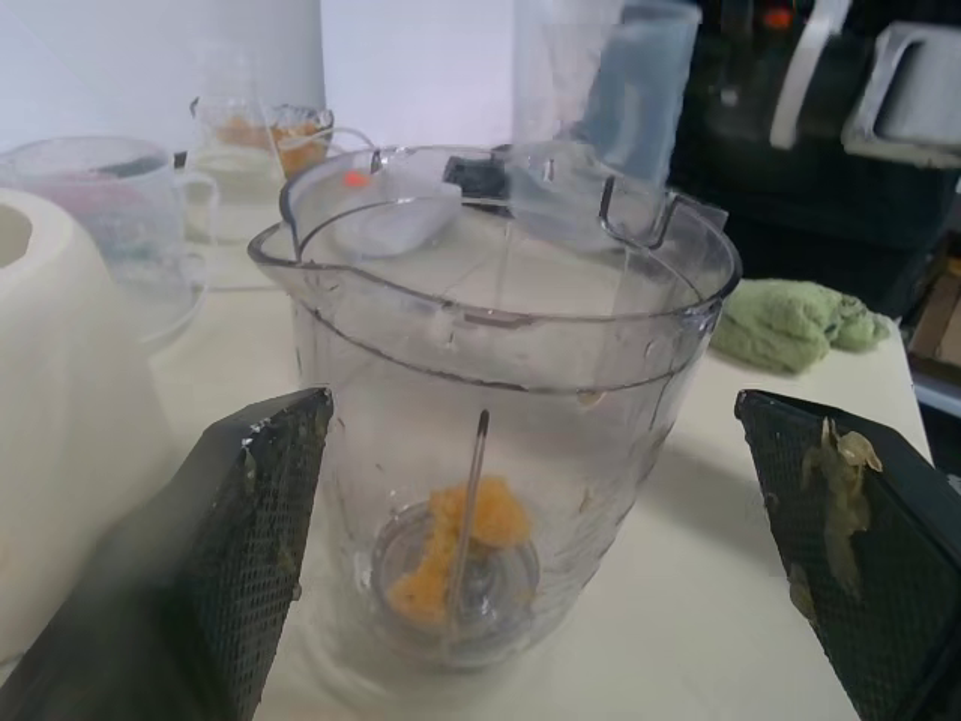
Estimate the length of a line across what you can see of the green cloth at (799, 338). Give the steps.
Physical size ≈ 7.3 cm
Edge pixels: (788, 372), (818, 284)
Apparent size = √((818 - 788)² + (372 - 284)²) = 93 px
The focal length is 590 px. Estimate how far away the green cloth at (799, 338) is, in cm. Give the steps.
Distance = focal length · physical size / apparent size = 590 · 7.3 / 93 = 46.3 cm
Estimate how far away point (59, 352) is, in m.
0.18
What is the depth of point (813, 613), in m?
0.08
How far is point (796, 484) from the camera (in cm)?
8.2
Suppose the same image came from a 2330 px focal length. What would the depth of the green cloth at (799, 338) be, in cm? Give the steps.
Distance = focal length · physical size / apparent size = 2330 · 7.3 / 93 = 182.9 cm
